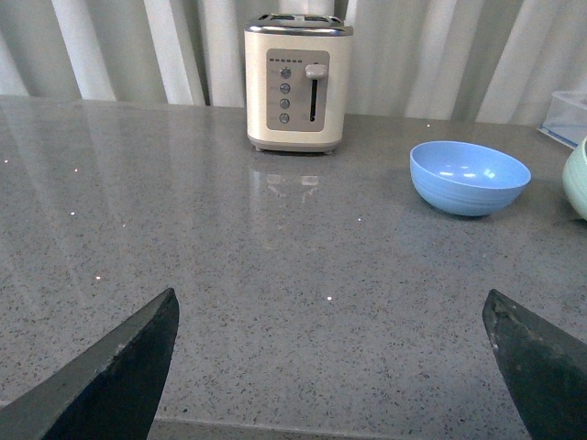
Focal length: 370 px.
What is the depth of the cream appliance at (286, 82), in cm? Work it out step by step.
True span ~ 14.2 cm
Opposite edges: (246, 80), (347, 85)
Span in the image = sqrt((347 - 246)**2 + (85 - 80)**2) = 101 px
Depth = focal length * true span / span in the image = 370 * 14.2 / 101 = 52.0 cm
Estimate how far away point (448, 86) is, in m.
0.742
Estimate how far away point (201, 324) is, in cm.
27.9
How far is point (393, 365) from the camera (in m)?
0.255
